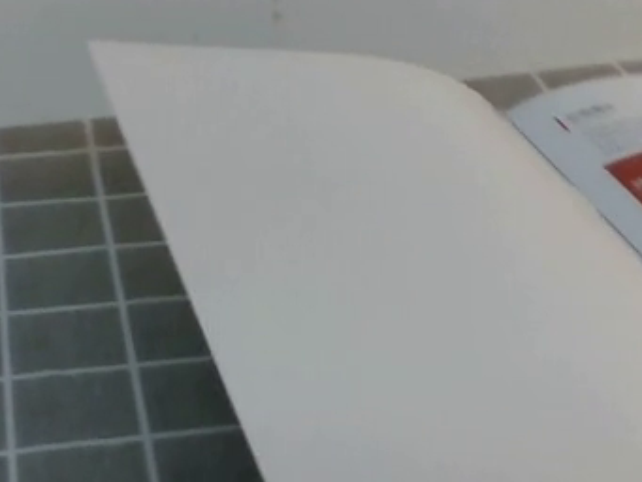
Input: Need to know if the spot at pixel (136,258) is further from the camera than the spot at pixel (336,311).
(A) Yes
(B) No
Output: A
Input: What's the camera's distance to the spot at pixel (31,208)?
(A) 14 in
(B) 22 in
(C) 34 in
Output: B
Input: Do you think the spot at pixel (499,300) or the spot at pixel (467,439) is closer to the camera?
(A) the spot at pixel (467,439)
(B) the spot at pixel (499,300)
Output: A
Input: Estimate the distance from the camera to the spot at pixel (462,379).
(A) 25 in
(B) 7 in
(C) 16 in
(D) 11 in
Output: C
